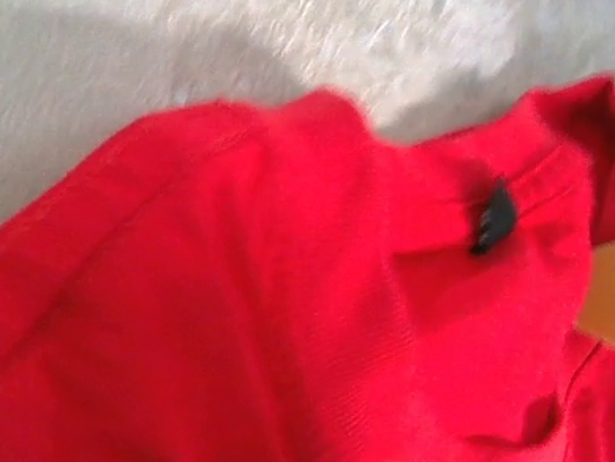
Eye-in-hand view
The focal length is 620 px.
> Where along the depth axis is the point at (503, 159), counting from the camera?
166 mm.
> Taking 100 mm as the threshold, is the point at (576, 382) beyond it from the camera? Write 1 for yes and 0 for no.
1
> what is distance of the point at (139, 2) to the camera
98 mm.
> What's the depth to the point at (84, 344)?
77 mm.
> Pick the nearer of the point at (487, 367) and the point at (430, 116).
The point at (487, 367).
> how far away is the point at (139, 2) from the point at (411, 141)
82 mm.
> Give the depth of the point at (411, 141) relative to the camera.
159 mm.
